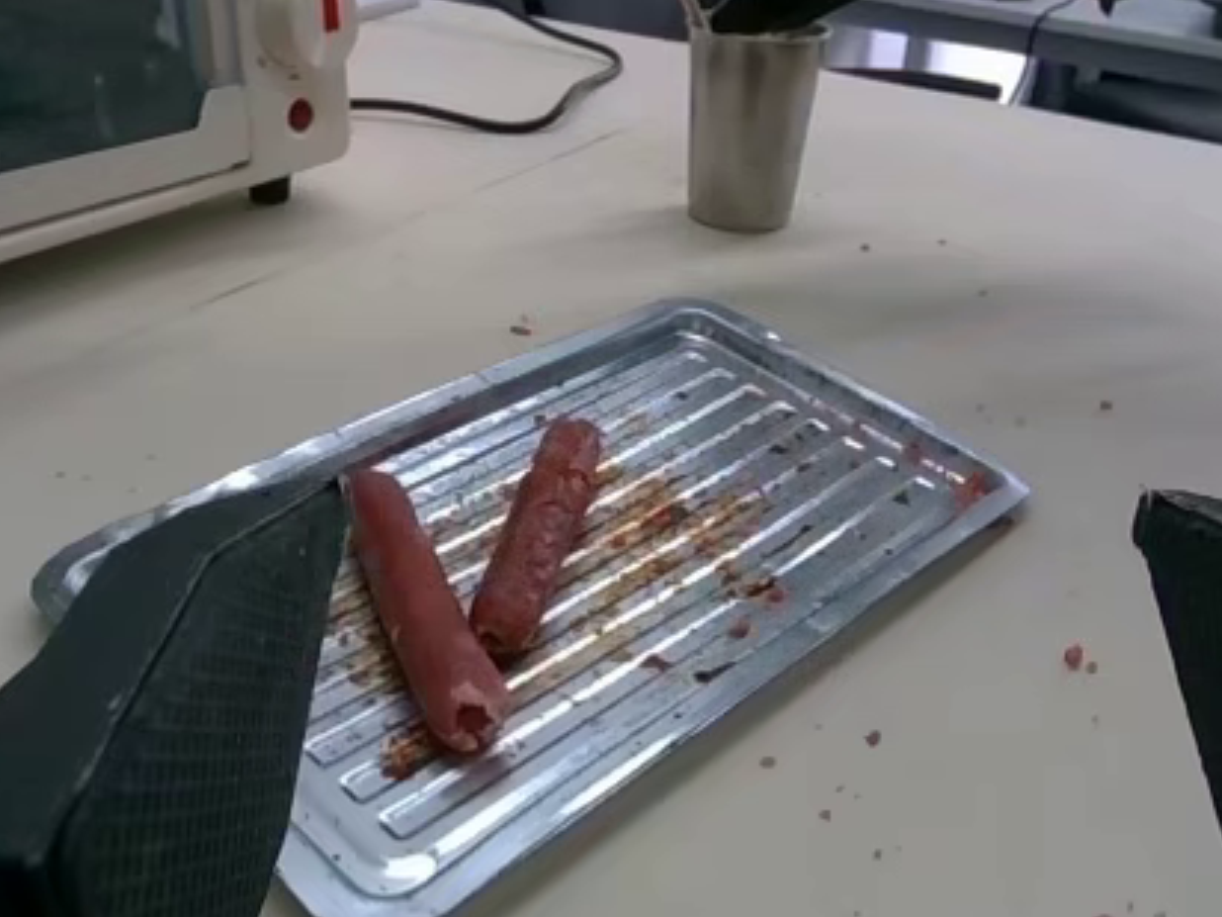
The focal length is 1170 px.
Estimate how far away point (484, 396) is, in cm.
35.2
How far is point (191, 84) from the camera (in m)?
0.426
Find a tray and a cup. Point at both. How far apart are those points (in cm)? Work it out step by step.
Tray: at (695, 538), depth ≈ 30.1 cm
Cup: at (754, 120), depth ≈ 48.5 cm
Gap across the image ≈ 16.7 cm
Depth gap = 48.5 - 30.1 = 18.4 cm
Distance = sqrt(gap across the image^2 + depth gap^2) = sqrt(16.7^2 + 18.4^2) = 24.8 cm
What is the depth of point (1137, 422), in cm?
38.4
